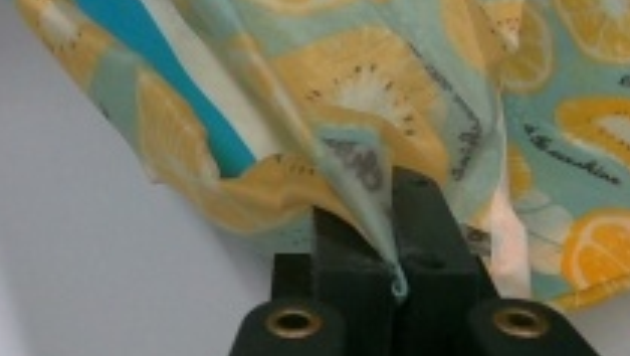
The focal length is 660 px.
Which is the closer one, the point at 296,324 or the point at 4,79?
the point at 296,324

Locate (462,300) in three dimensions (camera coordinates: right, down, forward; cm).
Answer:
(1.8, 1.5, 8.0)

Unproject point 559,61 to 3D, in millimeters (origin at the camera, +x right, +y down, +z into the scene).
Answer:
(92, -44, 246)

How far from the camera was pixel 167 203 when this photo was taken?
0.24m

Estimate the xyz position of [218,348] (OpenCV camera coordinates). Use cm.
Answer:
(-3.0, 5.3, 20.4)

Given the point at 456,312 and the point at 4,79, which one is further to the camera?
the point at 4,79

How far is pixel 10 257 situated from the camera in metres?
0.23

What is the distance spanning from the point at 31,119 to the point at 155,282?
105mm

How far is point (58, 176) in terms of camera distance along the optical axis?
0.25 metres

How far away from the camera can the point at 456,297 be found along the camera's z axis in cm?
8.0

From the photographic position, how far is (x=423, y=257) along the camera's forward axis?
0.08 metres

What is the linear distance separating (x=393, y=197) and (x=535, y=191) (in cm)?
12.6

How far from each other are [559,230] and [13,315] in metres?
0.18

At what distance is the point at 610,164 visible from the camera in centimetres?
22.0

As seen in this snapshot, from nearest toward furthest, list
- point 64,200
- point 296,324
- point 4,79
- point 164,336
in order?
point 296,324
point 164,336
point 64,200
point 4,79

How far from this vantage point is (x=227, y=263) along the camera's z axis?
0.738 feet

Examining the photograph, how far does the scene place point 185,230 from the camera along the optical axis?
23.4 centimetres

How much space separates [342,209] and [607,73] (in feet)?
0.61

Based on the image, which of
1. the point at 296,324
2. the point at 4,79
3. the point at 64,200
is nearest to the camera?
the point at 296,324

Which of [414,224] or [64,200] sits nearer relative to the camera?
[414,224]

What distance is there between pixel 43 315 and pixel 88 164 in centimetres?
6.7

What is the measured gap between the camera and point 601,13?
10.00 inches

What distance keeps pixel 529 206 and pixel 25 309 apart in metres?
0.17
